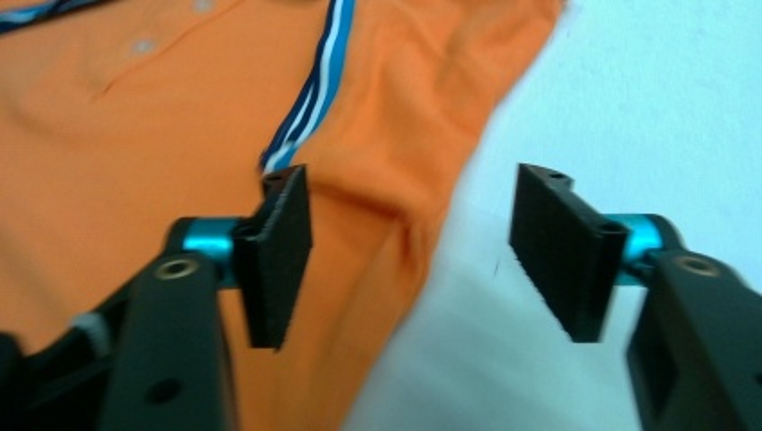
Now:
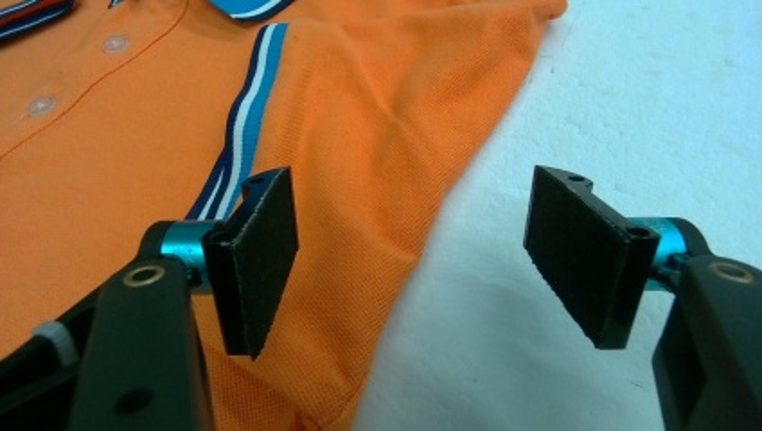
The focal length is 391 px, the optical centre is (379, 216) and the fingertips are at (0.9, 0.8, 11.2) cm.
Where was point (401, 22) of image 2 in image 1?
out of view
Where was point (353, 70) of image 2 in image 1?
[412, 25]
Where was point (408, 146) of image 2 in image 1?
[464, 73]
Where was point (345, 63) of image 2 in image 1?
[406, 20]
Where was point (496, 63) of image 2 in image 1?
[527, 24]
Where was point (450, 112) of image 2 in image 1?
[493, 54]
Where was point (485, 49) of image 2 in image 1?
[518, 13]
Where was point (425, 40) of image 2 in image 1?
[470, 6]
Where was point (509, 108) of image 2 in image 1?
[535, 59]
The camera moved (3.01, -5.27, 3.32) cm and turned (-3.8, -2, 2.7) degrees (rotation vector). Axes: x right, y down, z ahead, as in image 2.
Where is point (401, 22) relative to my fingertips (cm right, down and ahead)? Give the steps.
In image 1: out of view, so can't triangulate
Depth by eye ≈ 17.3 cm
Right of the camera = (x − centre x) × depth ÷ focal length = (401 − 379) × 17.3 ÷ 391 = 1.0 cm
Down from the camera = (y − centre y) × depth ÷ focal length = (22 − 216) × 17.3 ÷ 391 = -8.6 cm
From the fingertips = (right, down, depth) − fingertips = (1.0, -8.6, 17.3) − (0.9, 0.8, 11.2) = (0.1, -9.4, 6.1) cm
Would the fingertips close on that exact spot? no
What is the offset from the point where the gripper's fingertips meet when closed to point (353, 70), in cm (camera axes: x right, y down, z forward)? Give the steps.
In image 1: (412, 25)
Lens distortion: small
Corrected for the turn = (412, 25) rotated by (3.8, 2, -2.7) degrees = (417, -11)
Shift in y = -11 − 70 = -81 px
Pixels from centre = -11 − 216 = -227 px
Depth = (focal length × move down − pixels from centre × move ahead) ÷ shift = (391 × (-5.27) − (-227) × 3.32) ÷ (-81) = (-2060.57 − (-753.64)) ÷ (-81) = -1306.93 ÷ (-81) = 16.1 cm
Right of the camera = (x − centre x) × depth ÷ focal length = (353 − 379) × 16.1 ÷ 391 = -1.1 cm
Down from the camera = (y − centre y) × depth ÷ focal length = (70 − 216) × 16.1 ÷ 391 = -6.0 cm
From the fingertips = (right, down, depth) − fingertips = (-1.1, -6.0, 16.1) − (0.9, 0.8, 11.2) = (-2.0, -6.8, 4.9) cm
Would the fingertips close on that exact spot? no
